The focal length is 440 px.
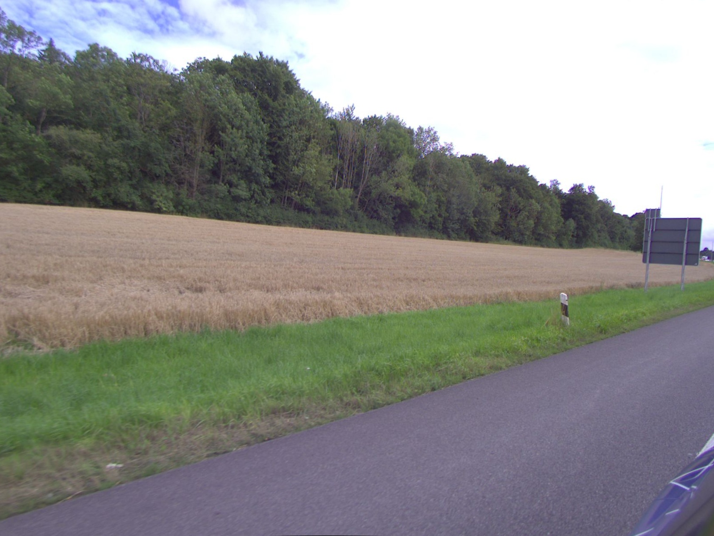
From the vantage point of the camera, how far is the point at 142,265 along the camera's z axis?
47.1ft

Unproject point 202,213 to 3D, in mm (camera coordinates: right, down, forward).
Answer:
(-21755, -7310, 60896)

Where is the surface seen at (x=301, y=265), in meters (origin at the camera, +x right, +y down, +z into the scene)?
(-2.45, -0.11, 19.26)

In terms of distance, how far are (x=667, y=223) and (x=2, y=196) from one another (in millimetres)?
59373

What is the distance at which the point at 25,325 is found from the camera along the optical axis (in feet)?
22.6

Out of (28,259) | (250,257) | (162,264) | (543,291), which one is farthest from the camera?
(543,291)

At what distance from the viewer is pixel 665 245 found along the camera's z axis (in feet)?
102

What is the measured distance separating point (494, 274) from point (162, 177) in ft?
184

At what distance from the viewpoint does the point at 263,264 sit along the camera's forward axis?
58.7 feet

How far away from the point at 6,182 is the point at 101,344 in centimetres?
5132

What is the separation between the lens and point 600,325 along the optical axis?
33.9 ft

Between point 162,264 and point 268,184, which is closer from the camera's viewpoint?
point 162,264

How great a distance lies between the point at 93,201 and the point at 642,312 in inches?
2188

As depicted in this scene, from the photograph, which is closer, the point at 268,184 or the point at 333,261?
the point at 333,261

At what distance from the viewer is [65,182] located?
47682mm

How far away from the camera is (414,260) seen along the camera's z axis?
96.4ft

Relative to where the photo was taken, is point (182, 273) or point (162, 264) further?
point (162, 264)

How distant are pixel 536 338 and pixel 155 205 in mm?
54031

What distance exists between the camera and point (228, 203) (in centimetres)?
6318

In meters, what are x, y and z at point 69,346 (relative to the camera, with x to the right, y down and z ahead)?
(-4.74, 1.25, 7.04)

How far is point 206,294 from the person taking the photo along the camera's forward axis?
1075 cm

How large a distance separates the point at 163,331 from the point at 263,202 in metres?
61.7

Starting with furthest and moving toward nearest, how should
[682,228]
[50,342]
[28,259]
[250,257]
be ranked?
[682,228]
[250,257]
[28,259]
[50,342]
